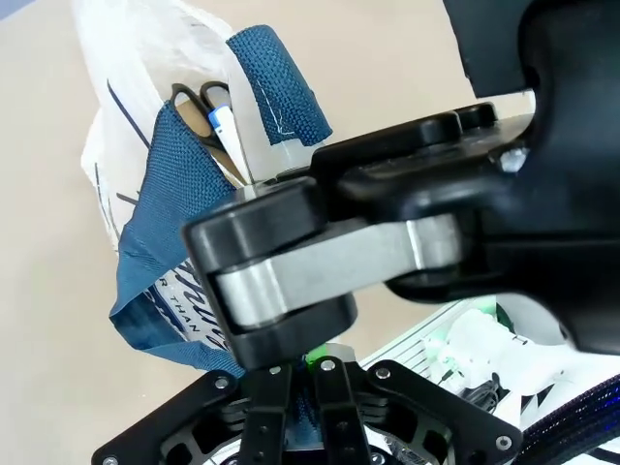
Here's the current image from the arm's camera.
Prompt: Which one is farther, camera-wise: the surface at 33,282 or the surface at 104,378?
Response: The surface at 104,378.

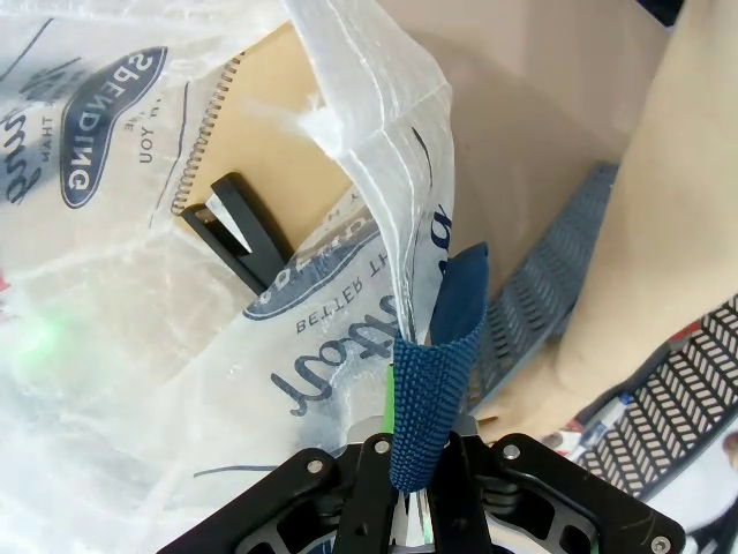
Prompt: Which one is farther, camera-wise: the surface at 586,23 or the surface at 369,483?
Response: The surface at 586,23.

